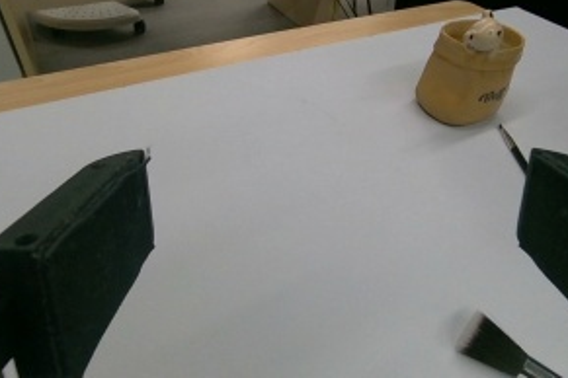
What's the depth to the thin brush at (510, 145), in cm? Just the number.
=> 38.0
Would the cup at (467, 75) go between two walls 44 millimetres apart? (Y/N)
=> N
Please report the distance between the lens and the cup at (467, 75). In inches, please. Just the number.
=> 14.5
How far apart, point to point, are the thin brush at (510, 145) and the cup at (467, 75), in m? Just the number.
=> 0.076
